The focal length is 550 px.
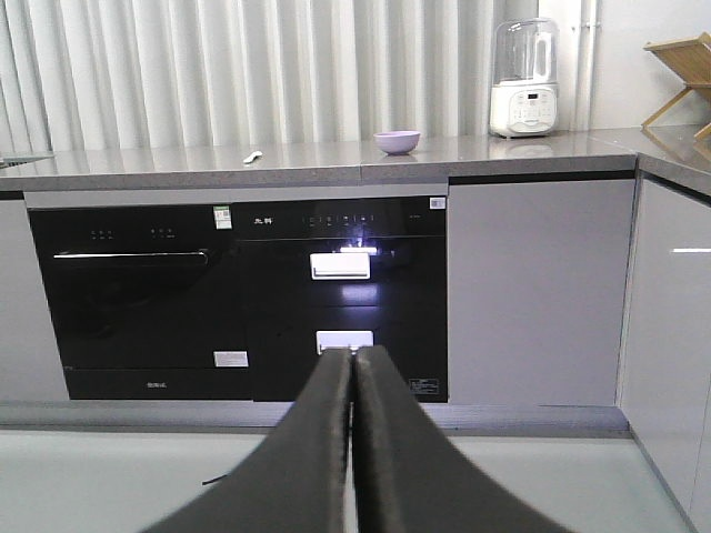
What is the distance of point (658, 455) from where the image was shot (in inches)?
51.79

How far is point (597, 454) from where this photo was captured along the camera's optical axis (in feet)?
5.045

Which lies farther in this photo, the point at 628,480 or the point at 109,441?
the point at 109,441

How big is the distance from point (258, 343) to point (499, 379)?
70.6cm

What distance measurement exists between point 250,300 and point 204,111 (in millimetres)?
908

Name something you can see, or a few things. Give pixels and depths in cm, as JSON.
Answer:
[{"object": "grey counter", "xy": [512, 158], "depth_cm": 138.9}, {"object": "lilac bowl", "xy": [396, 142], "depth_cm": 153.1}, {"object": "small pale spoon", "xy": [252, 156], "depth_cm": 165.9}]

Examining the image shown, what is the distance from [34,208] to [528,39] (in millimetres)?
1558

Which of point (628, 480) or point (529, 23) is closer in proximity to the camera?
point (628, 480)

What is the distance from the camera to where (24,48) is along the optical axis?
81.61 inches

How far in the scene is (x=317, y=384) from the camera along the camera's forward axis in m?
0.099

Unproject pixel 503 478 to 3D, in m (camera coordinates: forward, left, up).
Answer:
(1.475, -0.393, -0.610)

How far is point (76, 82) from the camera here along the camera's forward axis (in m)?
2.085

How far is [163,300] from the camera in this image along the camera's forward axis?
5.264 ft

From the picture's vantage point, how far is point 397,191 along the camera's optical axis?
1.444 metres

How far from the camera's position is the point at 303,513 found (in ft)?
0.200

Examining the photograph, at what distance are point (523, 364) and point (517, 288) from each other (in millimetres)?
237

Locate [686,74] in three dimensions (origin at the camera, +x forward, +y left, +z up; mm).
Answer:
(1732, -1029, 543)

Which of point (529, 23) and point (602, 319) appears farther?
point (529, 23)
